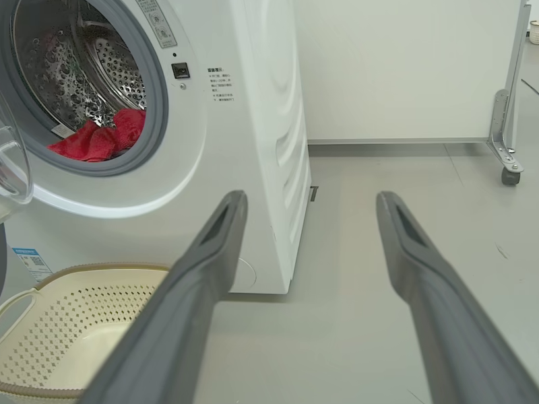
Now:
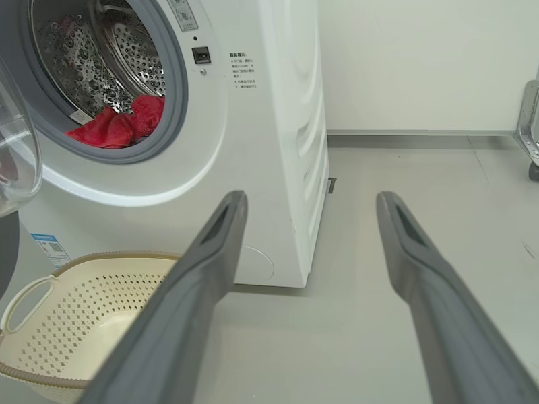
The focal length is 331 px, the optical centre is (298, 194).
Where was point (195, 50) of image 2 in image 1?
[174, 65]
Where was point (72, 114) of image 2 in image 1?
[54, 128]
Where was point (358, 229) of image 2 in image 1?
[340, 236]
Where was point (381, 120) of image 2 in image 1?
[360, 129]
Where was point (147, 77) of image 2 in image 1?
[129, 90]
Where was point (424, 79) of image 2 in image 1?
[399, 89]
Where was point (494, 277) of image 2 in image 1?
[469, 277]
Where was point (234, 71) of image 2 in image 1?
[212, 85]
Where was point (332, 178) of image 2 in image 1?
[314, 186]
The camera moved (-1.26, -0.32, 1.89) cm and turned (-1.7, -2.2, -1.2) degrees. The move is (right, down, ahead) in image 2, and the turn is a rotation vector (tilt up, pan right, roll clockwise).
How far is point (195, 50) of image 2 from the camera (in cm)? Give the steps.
Same point in image 1: (174, 65)
Lens distortion: small
Corrected for the turn = (174, 65) rotated by (1.7, 2.2, 1.2) degrees = (190, 53)
Disparity in x = 190 − 195 = -5 px, too small to triangulate
Depth ≈ 43.1 cm
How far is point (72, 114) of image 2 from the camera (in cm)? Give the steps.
Same point in image 1: (54, 128)
Lens distortion: small
Corrected for the turn = (54, 128) rotated by (1.7, 2.2, 1.2) degrees = (73, 115)
Disparity in x = 73 − 72 = 1 px, too small to triangulate
Depth ≈ 59.6 cm
